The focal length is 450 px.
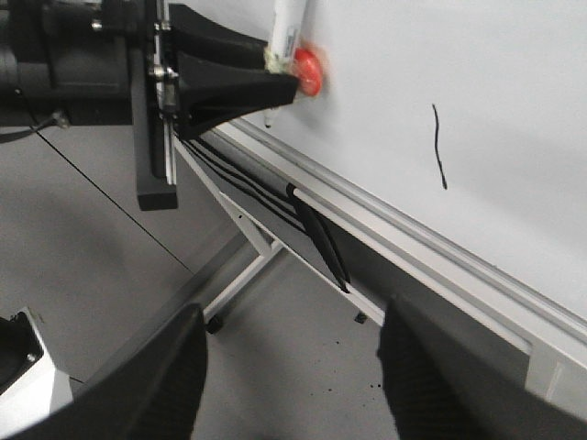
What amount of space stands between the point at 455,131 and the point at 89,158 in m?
0.911

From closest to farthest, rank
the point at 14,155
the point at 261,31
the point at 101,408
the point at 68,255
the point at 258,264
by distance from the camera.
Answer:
the point at 101,408 < the point at 261,31 < the point at 14,155 < the point at 68,255 < the point at 258,264

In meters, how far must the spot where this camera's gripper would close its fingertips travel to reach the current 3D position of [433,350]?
0.041

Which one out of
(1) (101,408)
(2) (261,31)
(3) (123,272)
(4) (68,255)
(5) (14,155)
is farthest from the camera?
(3) (123,272)

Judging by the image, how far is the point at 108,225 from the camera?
108.5cm

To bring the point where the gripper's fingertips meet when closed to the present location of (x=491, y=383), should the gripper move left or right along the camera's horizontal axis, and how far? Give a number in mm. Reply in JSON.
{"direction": "right", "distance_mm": 31}

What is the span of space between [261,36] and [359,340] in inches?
39.74

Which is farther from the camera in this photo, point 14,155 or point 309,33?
point 14,155

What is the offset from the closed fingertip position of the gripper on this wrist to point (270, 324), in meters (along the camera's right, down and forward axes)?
(-0.079, 0.294, 1.172)

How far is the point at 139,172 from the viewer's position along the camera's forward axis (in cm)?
21.1

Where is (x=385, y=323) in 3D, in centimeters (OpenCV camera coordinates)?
(2.1, 2.7, 10.9)

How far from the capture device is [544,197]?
20.7 cm

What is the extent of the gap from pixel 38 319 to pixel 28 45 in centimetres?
42.9

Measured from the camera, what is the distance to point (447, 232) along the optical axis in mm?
303

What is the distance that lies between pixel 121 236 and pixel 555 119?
110.0cm

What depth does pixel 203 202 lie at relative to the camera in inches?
48.27

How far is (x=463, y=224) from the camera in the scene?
27.9 cm

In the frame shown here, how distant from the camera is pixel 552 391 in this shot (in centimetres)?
39.0

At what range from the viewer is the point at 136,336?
1.346m

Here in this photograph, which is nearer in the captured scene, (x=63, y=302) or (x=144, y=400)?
(x=144, y=400)

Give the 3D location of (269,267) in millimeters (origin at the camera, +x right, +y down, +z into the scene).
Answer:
(-87, 176, 1393)

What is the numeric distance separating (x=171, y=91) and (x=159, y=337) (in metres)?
0.171

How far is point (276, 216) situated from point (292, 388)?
653mm

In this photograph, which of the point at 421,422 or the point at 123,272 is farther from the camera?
the point at 123,272

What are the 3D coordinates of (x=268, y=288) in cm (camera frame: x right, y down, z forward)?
(-8.8, 23.5, 135.4)

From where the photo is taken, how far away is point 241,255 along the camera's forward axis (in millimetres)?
1423

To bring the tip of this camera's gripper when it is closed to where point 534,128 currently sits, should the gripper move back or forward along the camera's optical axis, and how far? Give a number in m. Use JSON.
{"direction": "forward", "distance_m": 0.065}
